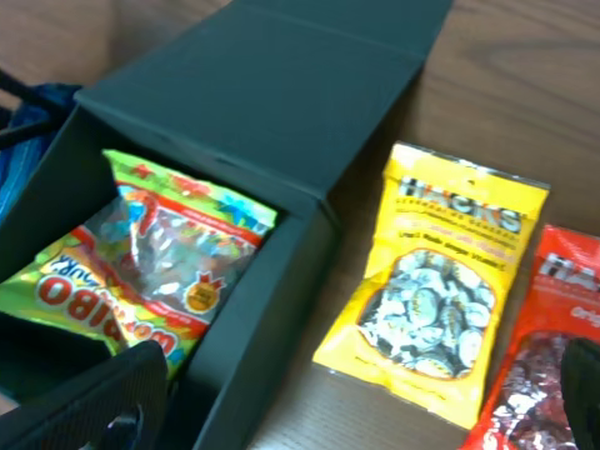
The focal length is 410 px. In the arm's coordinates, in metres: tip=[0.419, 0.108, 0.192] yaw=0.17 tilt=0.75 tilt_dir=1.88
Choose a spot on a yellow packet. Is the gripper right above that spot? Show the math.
Yellow packet: pixel (409, 339)
Spot straight below the gripper: (394, 359)
Offset right in the image ~ 0.009 m
Offset up in the image ~ 0.013 m
Image right, in the arm's axes = (cos(yaw), sin(yaw)) = (cos(0.17), sin(0.17)) = (0.986, 0.169)
Image up, in the arm's axes = (-sin(yaw), cos(yaw)) = (-0.169, 0.986)
Move = offset right * image right + offset up * image up = 0.009 * (0.986, 0.169) + 0.013 * (-0.169, 0.986) = (0.007, 0.014) m
Target = tip + move = (0.419, 0.108) + (0.007, 0.014) = (0.426, 0.122) m
Distance to move = sqrt(0.007**2 + 0.014**2) = 0.016 m
Lined up (within 0.02 m)? 0.016 < 0.02, so yes
